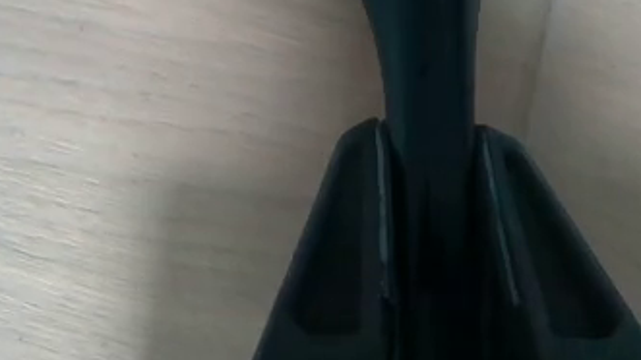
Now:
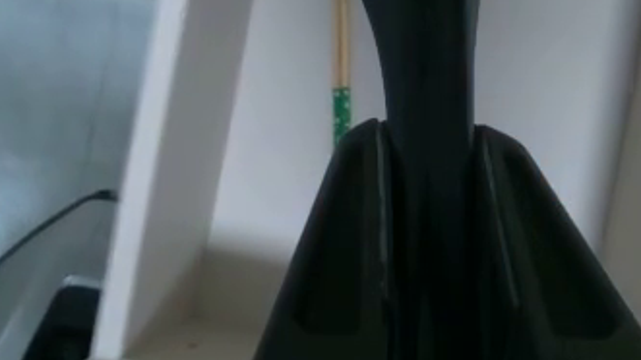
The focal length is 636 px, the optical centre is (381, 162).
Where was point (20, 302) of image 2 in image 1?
out of view
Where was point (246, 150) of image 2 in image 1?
out of view
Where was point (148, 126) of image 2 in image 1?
out of view
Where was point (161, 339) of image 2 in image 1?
out of view
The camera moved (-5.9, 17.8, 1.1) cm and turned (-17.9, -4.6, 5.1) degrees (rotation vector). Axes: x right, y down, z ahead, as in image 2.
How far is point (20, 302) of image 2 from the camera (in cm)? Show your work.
Same point in image 1: out of view, so can't triangulate
Depth ≈ 71.3 cm
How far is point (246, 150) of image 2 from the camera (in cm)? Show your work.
Same point in image 1: out of view, so can't triangulate
Depth ≈ 54.0 cm
